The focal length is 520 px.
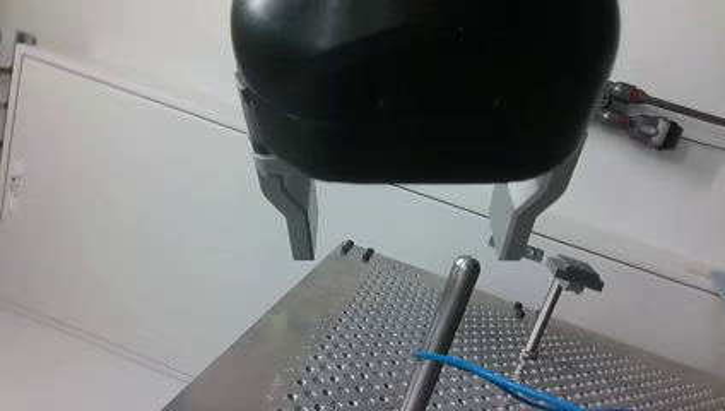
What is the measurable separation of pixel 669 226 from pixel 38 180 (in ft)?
5.300

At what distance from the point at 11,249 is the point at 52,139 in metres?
0.341

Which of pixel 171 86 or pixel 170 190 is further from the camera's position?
pixel 171 86

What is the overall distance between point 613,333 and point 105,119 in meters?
1.311

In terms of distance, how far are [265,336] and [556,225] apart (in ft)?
3.171

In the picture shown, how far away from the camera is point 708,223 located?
1.250 metres

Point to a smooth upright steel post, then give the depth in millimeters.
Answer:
(440, 338), 227 millimeters

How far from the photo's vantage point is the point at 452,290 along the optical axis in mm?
223

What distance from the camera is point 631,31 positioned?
1.220 meters

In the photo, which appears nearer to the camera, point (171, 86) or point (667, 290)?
point (667, 290)

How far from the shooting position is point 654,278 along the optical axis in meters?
1.100

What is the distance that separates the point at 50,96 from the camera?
4.407ft

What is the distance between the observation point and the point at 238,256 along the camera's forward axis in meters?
1.302

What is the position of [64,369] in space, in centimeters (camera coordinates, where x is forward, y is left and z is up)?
(130.0, 75.9, -36.7)

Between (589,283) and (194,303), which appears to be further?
(194,303)

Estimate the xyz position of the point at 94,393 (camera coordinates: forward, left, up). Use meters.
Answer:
(1.253, 0.657, -0.411)

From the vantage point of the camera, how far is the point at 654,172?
1.260 metres

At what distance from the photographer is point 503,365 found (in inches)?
20.11
